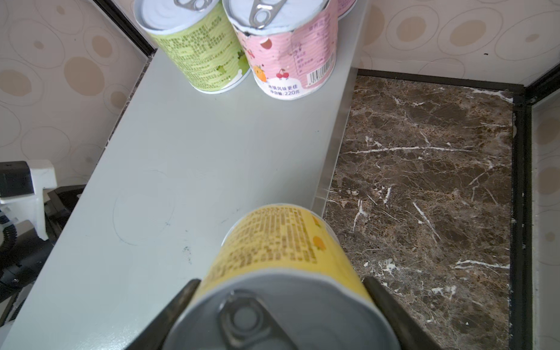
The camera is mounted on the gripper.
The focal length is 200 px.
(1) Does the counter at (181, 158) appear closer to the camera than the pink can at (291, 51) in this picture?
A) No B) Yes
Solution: A) No
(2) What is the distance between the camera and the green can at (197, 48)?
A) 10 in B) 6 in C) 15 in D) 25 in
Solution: B) 6 in
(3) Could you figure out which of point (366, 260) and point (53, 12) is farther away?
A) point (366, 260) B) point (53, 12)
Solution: B) point (53, 12)
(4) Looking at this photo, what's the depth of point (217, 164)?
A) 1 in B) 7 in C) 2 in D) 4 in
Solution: B) 7 in
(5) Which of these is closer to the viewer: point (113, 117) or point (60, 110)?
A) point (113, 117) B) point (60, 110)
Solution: B) point (60, 110)
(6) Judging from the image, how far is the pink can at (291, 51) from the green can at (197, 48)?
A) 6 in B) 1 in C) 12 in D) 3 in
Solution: D) 3 in
